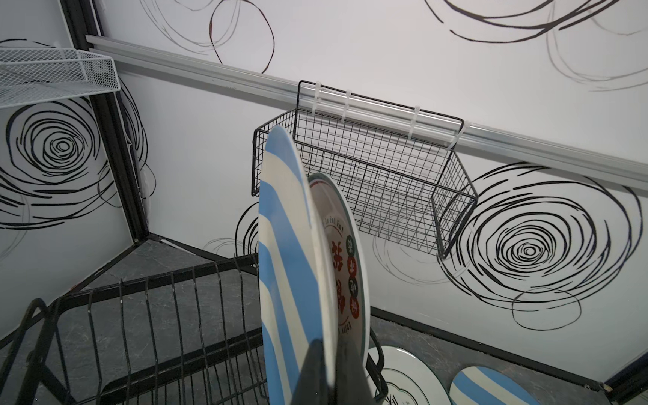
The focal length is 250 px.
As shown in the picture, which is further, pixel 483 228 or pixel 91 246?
pixel 91 246

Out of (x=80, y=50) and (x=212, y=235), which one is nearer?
(x=80, y=50)

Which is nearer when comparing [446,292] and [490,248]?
[490,248]

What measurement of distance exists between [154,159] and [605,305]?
3.327 ft

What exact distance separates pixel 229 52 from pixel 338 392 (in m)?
0.520

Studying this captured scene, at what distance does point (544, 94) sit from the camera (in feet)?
1.171

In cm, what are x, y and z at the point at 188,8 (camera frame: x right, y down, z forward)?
(-23.2, -31.0, 44.4)

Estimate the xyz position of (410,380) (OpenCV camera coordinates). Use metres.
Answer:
(0.165, 0.317, 0.469)

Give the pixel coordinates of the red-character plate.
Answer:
[346, 263]

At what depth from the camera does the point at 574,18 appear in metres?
0.316

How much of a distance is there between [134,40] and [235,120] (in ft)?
0.749

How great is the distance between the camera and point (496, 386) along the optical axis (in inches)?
19.12

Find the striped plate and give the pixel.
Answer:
(285, 274)

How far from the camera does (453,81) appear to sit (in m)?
0.380

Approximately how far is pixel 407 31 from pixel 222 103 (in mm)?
357

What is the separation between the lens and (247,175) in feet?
1.867

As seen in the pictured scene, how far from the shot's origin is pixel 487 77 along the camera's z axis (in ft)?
1.203

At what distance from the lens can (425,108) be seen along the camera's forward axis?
1.329 feet

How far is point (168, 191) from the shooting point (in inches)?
25.80
